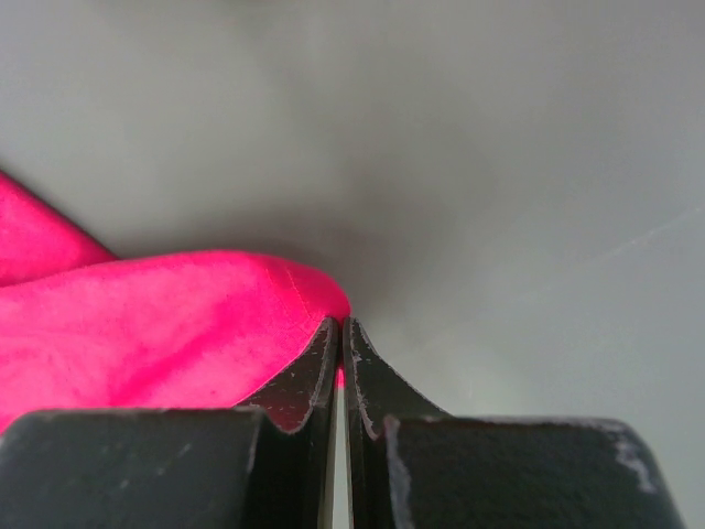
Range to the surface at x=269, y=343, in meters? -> 0.21 m
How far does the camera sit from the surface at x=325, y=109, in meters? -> 0.19 m
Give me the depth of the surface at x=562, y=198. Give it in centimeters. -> 17 cm
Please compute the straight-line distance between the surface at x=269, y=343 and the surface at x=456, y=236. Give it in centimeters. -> 10 cm
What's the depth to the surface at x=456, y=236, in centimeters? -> 19 cm
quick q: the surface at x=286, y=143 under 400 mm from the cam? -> yes
